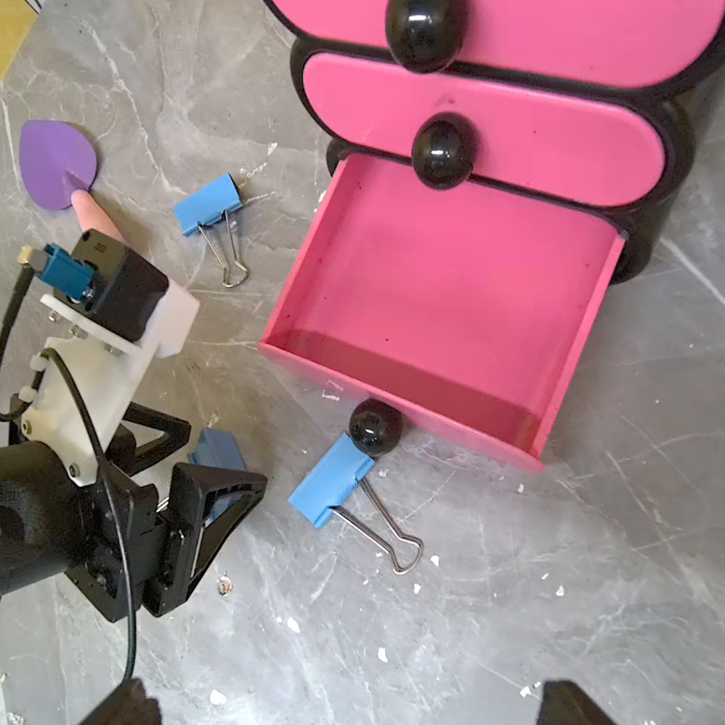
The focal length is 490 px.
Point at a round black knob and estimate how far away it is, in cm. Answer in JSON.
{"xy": [375, 426], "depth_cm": 27.1}
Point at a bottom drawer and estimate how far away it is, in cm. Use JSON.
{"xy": [437, 304], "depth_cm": 30.4}
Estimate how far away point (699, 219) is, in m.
0.284
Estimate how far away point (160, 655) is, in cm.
30.6
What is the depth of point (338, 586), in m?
0.286
